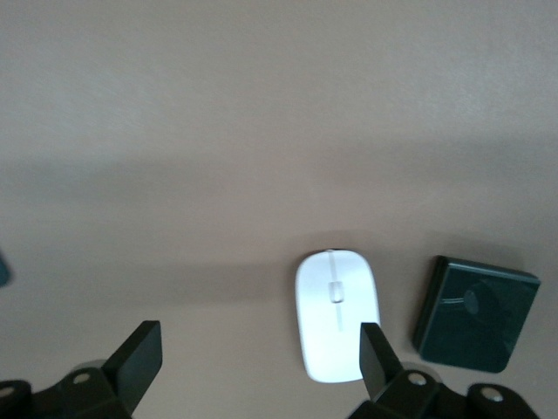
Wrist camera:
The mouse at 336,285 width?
Around 2.3 inches.
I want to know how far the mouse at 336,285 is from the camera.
Around 9.6 inches.
